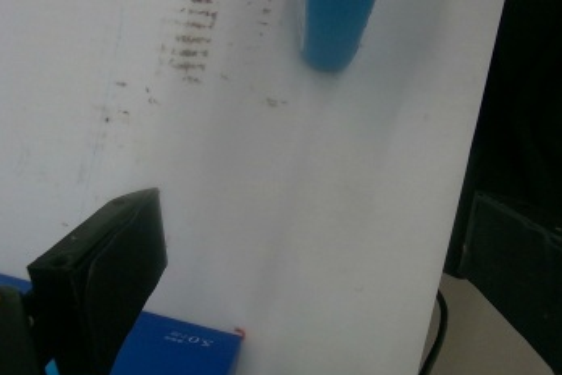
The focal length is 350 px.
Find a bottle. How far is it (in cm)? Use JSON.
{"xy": [333, 20], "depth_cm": 20.7}
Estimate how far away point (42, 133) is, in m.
0.291
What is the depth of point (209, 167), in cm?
28.5
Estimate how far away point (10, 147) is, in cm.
29.3
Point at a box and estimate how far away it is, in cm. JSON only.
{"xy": [178, 354], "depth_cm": 23.5}
